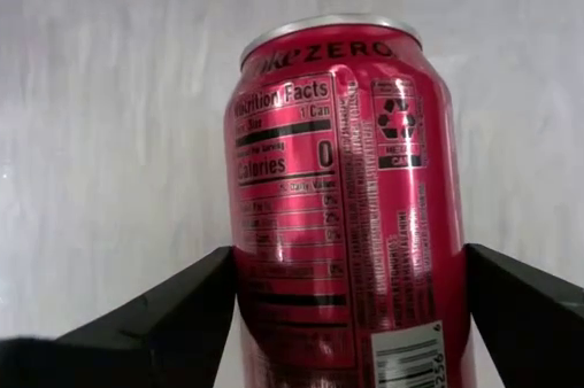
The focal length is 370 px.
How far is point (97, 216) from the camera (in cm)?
13.4
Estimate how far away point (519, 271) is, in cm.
8.8
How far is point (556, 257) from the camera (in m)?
0.130
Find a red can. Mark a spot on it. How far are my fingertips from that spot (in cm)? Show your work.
Where the fingertips would meet: at (349, 267), depth ≈ 10.9 cm
Red can: at (343, 218), depth ≈ 7.5 cm
Forward = object depth - fingertip depth = 7.5 - 10.9 = -3.4 cm
Right of the fingertips ≈ -0.4 cm
Down from the fingertips ≈ -1.6 cm
Distance = √(forward² + right² + down²) = √((-3.4)² + (-0.4)² + (-1.6)²) = 3.8 cm
